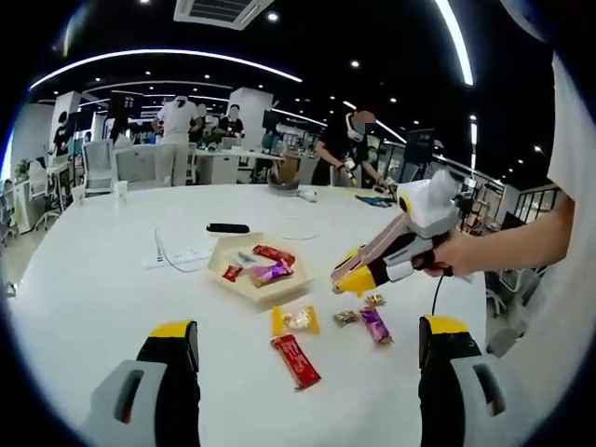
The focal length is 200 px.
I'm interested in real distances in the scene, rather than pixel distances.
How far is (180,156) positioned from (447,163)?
6.827 meters

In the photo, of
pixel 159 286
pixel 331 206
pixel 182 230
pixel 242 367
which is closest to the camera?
pixel 242 367

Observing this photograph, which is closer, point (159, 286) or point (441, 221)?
point (441, 221)

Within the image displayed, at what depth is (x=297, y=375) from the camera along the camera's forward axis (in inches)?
7.58

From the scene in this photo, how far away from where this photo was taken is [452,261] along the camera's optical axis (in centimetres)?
21.0

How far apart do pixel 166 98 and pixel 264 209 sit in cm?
650.7

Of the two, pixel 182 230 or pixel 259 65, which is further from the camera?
pixel 259 65

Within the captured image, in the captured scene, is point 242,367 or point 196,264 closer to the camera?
point 242,367

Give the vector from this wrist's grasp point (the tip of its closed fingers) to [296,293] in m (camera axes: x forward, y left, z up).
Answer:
(0.230, 0.012, -0.070)

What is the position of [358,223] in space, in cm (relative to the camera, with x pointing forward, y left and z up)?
(79.5, -22.1, 2.2)

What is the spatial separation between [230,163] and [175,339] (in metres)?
2.852

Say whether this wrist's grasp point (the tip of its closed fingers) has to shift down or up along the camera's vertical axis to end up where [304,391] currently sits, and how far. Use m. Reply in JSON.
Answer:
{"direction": "down", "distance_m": 0.149}

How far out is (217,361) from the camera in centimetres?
19.2

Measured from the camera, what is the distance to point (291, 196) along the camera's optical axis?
96.2cm

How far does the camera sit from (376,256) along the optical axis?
9.67 inches

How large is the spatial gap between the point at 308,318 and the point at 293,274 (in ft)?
0.429

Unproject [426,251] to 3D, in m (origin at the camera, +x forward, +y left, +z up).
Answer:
(0.208, -0.149, -0.028)

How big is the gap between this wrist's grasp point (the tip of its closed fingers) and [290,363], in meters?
0.147

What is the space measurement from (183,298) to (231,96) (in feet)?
21.747

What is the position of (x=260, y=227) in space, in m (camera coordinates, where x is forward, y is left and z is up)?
(0.575, 0.132, 0.005)

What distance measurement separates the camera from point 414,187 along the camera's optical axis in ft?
0.711

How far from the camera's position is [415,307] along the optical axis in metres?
0.363

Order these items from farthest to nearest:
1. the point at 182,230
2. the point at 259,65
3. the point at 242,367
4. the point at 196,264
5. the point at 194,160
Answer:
the point at 259,65 > the point at 194,160 > the point at 182,230 > the point at 196,264 > the point at 242,367

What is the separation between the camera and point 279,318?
0.280 metres

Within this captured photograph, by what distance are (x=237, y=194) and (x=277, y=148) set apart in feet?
11.655

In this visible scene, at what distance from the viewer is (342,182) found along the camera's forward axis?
158.8cm

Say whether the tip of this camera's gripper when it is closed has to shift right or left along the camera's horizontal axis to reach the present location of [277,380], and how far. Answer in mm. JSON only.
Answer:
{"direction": "left", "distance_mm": 32}
